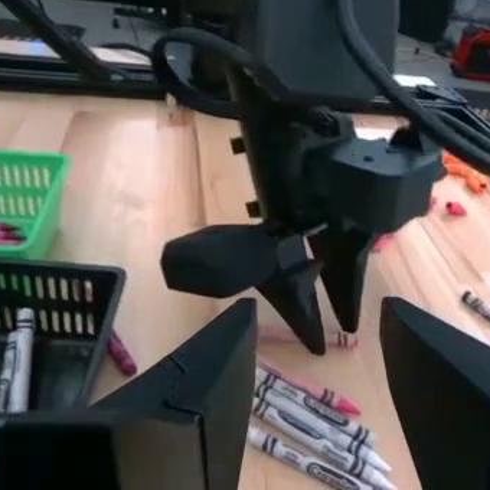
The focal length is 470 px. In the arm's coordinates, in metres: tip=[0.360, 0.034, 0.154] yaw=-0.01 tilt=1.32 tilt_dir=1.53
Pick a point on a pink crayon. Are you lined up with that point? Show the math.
Pink crayon: at (271, 333)
Spot straight below the gripper: below the image
Offset right in the image ≈ 0.007 m
Offset up in the image ≈ 0.142 m
Image right, in the arm's axes = (cos(yaw), sin(yaw)) = (cos(-0.01), sin(-0.01)) = (1.000, -0.010)
Image up, in the arm's axes = (-sin(yaw), cos(yaw)) = (0.010, 1.000)
Move = offset right × image right + offset up × image up = 0.007 × (1.000, -0.010) + 0.142 × (0.010, 1.000) = (0.008, 0.142) m
Target = tip + move = (0.360, 0.034) + (0.008, 0.142) = (0.368, 0.176) m
Length of the move = √(0.008² + 0.142²) = 0.142 m
Lined up (within 0.02 m)? 0.142 ≥ 0.02, so no
